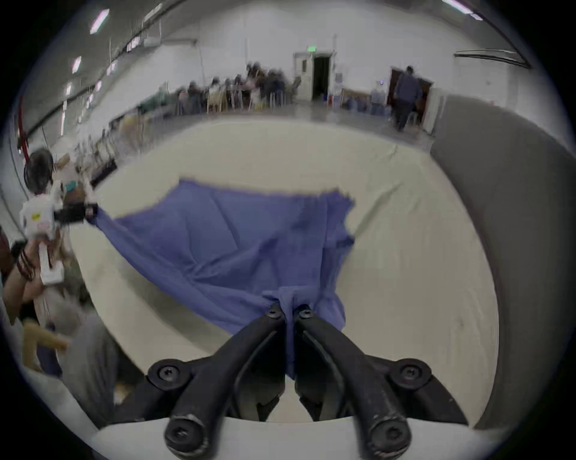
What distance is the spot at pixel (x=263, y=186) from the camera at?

Somewhere near 1.7ft.

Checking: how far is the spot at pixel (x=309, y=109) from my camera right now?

About 13.5ft from the camera.

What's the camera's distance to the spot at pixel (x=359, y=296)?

Roughly 0.9ft from the viewpoint.

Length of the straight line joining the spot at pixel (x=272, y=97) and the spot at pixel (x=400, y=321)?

It comes to 17.6ft.

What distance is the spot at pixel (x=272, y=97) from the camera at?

Somewhere near 12.6ft.

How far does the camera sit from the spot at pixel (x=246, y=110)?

About 12.9ft from the camera.

